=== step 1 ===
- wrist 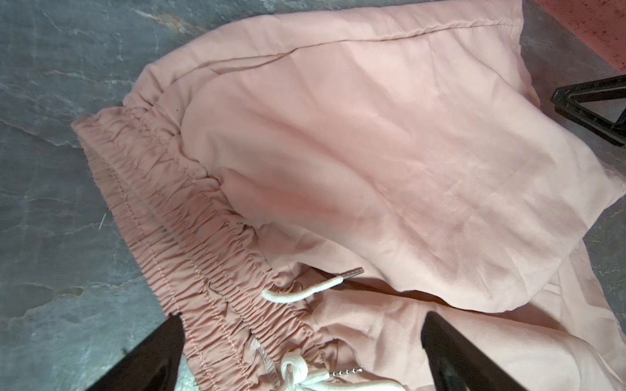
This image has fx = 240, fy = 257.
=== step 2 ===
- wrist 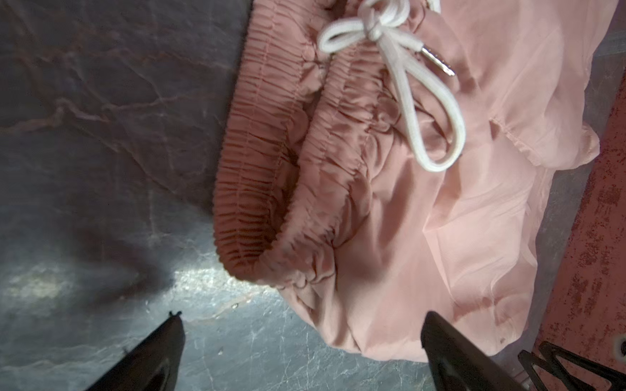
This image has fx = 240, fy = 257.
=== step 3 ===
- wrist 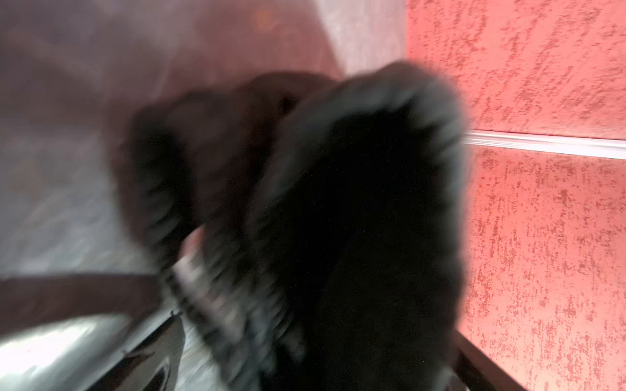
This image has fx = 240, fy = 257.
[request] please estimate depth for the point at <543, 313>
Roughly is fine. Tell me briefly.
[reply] It's roughly 66 cm from the lens.
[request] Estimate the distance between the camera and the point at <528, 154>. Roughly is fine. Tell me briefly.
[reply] Roughly 76 cm from the viewpoint.
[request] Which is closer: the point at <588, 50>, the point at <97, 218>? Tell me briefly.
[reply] The point at <97, 218>.
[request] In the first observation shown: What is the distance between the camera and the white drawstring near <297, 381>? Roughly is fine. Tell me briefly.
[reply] The white drawstring near <297, 381> sits about 15 cm away.
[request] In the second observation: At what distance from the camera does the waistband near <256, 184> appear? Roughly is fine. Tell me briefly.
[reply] It's 12 cm away.
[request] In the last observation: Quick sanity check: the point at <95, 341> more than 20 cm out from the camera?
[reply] Nope.
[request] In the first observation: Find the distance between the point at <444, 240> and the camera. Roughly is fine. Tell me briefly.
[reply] 21 cm from the camera.
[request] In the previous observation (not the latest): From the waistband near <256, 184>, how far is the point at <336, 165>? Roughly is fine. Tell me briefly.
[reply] It's about 4 cm.
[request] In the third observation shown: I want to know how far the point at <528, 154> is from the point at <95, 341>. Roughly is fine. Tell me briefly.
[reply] It comes to 101 cm.
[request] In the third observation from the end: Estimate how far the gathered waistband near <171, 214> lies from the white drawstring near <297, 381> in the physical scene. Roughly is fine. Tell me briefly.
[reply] I get 12 cm.
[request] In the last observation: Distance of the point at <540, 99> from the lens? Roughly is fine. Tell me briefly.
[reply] It's roughly 61 cm from the lens.
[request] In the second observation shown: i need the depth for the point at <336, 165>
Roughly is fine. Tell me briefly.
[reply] The camera is 11 cm from the point at <336, 165>.
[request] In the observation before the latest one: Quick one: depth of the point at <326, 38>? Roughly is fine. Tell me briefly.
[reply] Close to 11 cm.
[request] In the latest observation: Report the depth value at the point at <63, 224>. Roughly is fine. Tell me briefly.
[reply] Depth: 7 cm.
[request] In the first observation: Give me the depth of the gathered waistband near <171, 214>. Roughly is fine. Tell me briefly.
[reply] The depth is 15 cm.
